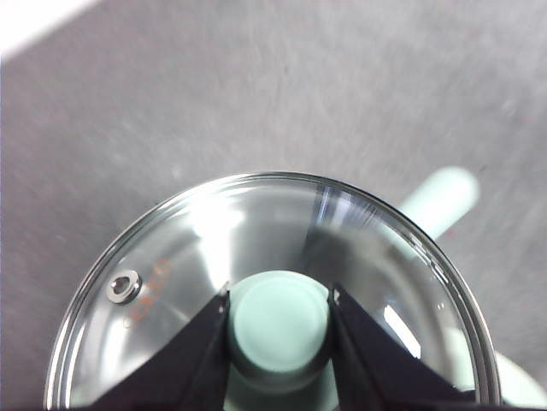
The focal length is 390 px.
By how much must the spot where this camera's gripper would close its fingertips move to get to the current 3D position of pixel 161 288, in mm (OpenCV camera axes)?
(-48, 3, 31)

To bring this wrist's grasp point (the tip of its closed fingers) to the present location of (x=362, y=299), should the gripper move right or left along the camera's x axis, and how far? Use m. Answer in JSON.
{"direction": "right", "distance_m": 0.032}

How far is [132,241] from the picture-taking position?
0.529 feet

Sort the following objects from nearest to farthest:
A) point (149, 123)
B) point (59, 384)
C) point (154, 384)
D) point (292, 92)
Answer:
point (154, 384), point (59, 384), point (149, 123), point (292, 92)

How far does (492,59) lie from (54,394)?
1.820 feet

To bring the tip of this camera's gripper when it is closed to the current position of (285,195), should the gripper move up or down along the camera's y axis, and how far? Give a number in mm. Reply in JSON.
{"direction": "up", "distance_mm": 34}

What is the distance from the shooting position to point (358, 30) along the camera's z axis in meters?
0.51

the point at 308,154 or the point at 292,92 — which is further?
the point at 292,92

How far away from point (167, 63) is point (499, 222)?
1.314 ft

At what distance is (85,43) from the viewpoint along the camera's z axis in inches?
18.95

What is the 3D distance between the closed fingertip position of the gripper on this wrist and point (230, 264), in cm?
4.5

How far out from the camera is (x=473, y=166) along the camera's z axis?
400 millimetres

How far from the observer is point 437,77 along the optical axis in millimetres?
470

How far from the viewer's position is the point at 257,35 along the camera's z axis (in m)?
0.50

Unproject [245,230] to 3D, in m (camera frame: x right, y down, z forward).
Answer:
(-0.015, 0.011, 0.170)

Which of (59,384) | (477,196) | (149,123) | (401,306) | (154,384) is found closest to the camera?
(154,384)

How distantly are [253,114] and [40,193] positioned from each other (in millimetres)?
225

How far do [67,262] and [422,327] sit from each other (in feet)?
0.98

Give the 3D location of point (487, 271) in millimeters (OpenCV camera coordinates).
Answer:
(181, 57, 340)

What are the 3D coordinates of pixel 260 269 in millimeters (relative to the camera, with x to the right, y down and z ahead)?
(-8, 27, 163)

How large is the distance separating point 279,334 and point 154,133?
354mm

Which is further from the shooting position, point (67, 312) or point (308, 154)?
point (308, 154)

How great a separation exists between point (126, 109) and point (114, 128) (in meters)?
0.03

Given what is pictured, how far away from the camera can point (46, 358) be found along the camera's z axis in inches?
11.51

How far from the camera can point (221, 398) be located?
10.7 cm

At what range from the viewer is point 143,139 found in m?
0.41

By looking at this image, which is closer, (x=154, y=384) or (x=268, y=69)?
(x=154, y=384)
